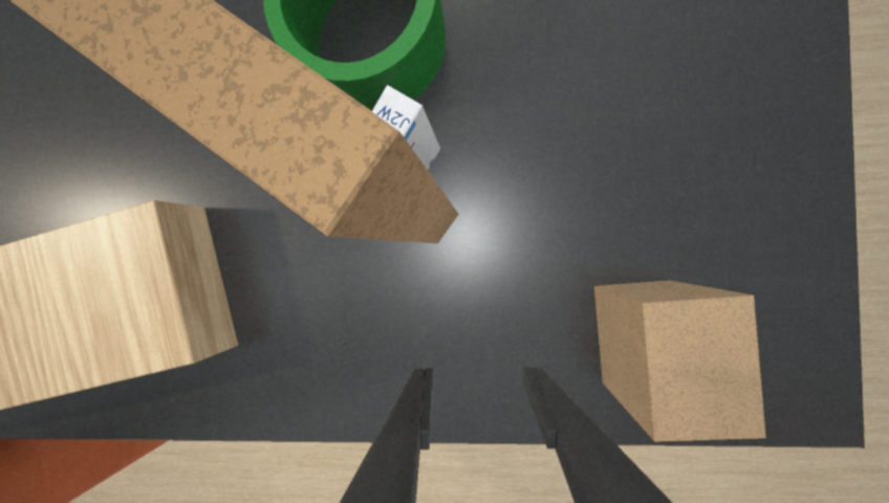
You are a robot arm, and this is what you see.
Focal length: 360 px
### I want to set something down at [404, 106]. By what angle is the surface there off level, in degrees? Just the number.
0

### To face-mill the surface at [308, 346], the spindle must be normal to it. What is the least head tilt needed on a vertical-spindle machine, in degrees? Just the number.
0

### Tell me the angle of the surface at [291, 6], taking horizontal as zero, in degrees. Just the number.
90

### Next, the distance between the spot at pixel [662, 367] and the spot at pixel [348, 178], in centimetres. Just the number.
15.7

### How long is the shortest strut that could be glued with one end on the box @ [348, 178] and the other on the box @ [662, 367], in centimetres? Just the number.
9.6

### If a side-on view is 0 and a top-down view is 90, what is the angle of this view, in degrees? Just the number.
84

